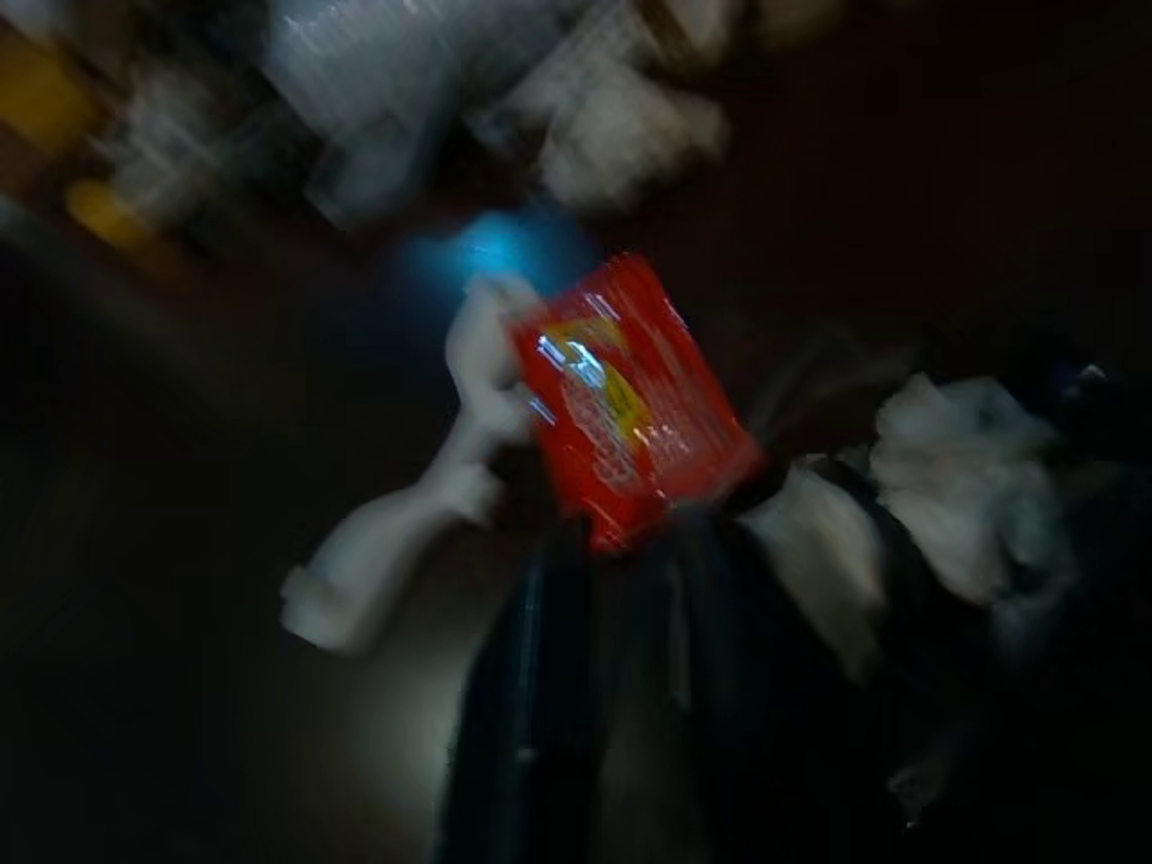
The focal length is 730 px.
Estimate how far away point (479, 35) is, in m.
0.283
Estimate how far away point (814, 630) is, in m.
0.080
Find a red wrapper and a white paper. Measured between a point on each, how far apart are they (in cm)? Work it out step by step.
Red wrapper: pixel (630, 405), depth ≈ 17.9 cm
White paper: pixel (954, 476), depth ≈ 12.8 cm
Offset across the image ≈ 5.5 cm
Depth offset = 17.9 - 12.8 = 5.1 cm
Straight-line distance = √(offset across the image² + depth offset²) = √(5.5² + 5.1²) = 7.5 cm
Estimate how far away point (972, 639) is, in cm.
12.2
